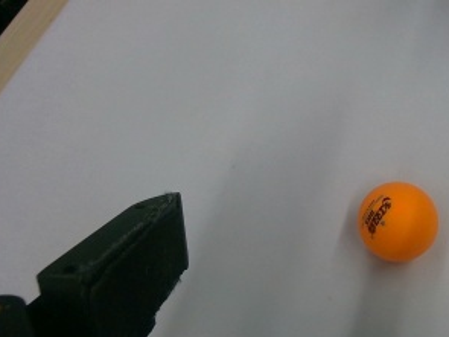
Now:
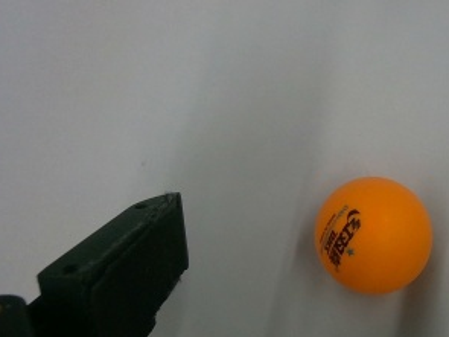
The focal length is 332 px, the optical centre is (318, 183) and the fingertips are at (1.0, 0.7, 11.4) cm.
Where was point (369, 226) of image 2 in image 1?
[396, 208]
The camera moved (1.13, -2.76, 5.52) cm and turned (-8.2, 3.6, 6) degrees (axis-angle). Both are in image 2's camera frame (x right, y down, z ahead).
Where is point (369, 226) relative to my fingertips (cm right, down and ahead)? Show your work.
Same point in image 1: (396, 208)
Lens distortion: small
Without the rotation = (396, 208) rotated by (8.2, -3.6, -6) degrees = (374, 153)
Shift in y = 153 − 226 = -73 px
Pixels from centre = 153 − 183 = -30 px
Depth = (focal length × move down − pixels from centre × move ahead) / shift = (332 × (-2.76) − (-30) × 5.52) / (-73) = (-916.32 − (-165.6)) / (-73) = -750.72 / (-73) = 10.3 cm
Right of the camera = (x − centre x) × depth / focal length = (369 − 318) × 10.3 / 332 = 1.6 cm
Down from the camera = (y − centre y) × depth / focal length = (226 − 183) × 10.3 / 332 = 1.3 cm
From the fingertips = (right, down, depth) − fingertips = (1.6, 1.3, 10.3) − (1.0, 0.7, 11.4) = (0.6, 0.6, -1.1) cm
Would the fingertips close on that exact spot? yes
